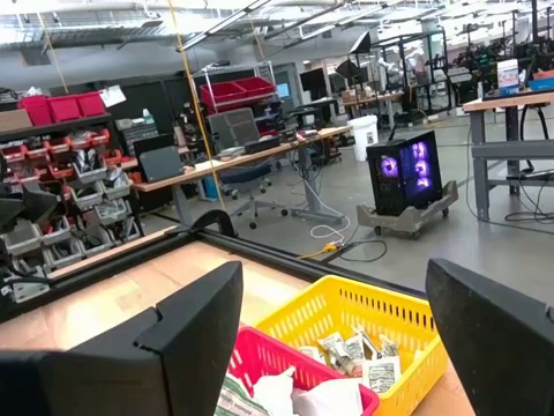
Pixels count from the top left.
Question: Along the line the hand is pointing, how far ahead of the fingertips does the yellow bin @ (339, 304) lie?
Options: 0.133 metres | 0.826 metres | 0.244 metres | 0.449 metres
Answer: 0.244 metres

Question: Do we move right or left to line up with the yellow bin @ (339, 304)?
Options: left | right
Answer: right

